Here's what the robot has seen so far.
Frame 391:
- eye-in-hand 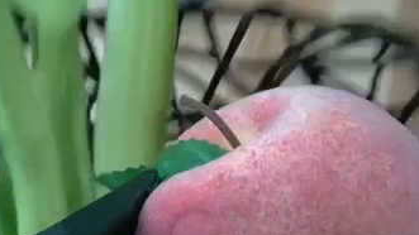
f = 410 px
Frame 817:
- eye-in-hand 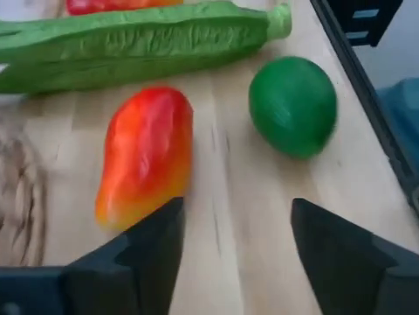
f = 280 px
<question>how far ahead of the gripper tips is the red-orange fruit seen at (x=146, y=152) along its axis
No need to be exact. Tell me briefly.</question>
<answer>7 centimetres ahead.</answer>
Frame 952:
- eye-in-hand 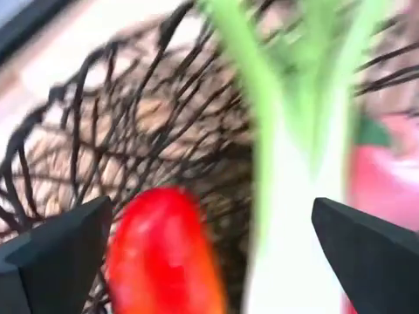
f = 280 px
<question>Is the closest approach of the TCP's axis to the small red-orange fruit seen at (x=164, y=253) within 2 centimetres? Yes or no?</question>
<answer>No.</answer>
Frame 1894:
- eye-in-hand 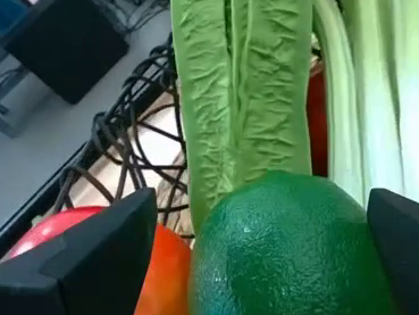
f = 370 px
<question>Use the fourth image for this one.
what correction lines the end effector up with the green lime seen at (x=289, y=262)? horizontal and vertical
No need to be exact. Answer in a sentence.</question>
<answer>That's 1 centimetre right and 1 centimetre down.</answer>
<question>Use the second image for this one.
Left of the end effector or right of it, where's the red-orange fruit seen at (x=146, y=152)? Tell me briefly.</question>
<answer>Left, no doubt.</answer>
